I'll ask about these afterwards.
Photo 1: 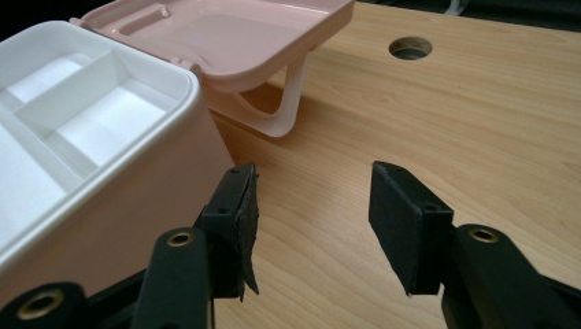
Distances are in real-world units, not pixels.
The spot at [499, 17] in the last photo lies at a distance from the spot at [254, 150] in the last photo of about 1.641 m.
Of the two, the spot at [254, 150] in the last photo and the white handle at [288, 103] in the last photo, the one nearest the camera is the white handle at [288, 103] in the last photo.
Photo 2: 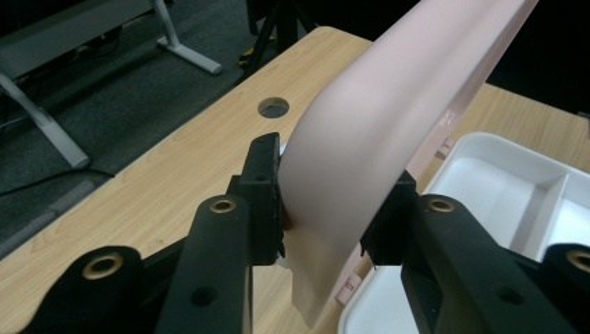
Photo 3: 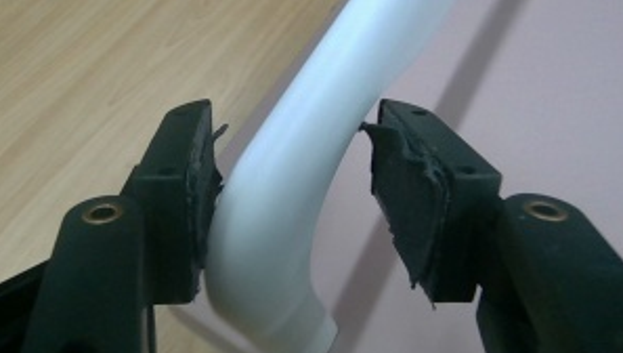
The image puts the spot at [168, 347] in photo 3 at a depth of 0.290 m.
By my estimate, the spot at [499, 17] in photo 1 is 1.392 m from the camera.
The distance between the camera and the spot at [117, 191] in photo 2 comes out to 0.393 m.
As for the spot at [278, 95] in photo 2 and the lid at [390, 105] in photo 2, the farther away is the spot at [278, 95] in photo 2.
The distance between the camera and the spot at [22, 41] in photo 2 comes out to 1.188 m.
